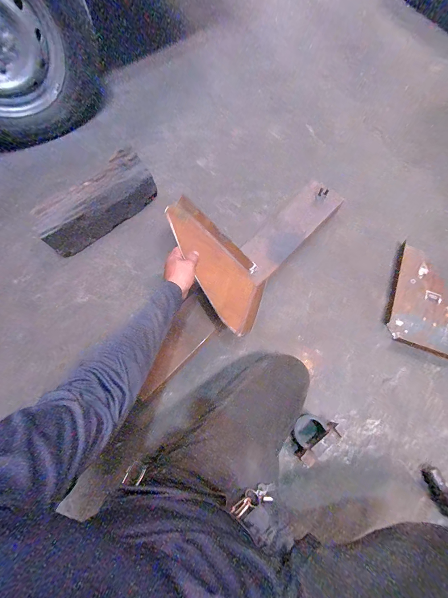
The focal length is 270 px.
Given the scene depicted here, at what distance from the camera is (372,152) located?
3.466ft

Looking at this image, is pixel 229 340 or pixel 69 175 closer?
pixel 229 340

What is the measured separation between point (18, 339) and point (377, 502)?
3.526ft

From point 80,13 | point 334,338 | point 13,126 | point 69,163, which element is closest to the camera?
point 334,338

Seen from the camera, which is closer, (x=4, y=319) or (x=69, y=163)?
(x=4, y=319)

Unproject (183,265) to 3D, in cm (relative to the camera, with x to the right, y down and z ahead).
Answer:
(-8.7, -7.4, 58.8)

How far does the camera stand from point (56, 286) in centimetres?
89.2

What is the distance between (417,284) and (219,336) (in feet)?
2.070

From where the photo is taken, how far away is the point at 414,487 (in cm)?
66.4

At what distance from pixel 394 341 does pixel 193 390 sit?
593 mm

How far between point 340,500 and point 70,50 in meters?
1.590

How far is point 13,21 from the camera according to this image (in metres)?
0.791

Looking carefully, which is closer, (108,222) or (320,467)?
(320,467)

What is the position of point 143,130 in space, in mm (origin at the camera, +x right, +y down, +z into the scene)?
(-328, -684, 1097)

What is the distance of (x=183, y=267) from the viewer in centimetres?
58.5

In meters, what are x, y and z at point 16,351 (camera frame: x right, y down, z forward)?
(-0.618, 0.156, 0.805)

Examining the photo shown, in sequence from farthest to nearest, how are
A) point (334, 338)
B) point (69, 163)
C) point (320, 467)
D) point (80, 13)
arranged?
point (69, 163), point (80, 13), point (334, 338), point (320, 467)

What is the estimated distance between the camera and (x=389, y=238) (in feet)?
2.936

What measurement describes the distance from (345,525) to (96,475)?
1.967 feet

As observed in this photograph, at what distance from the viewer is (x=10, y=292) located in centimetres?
85.6

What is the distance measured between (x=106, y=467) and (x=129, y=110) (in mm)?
1266

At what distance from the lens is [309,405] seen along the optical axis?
2.462ft

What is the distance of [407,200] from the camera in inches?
40.74
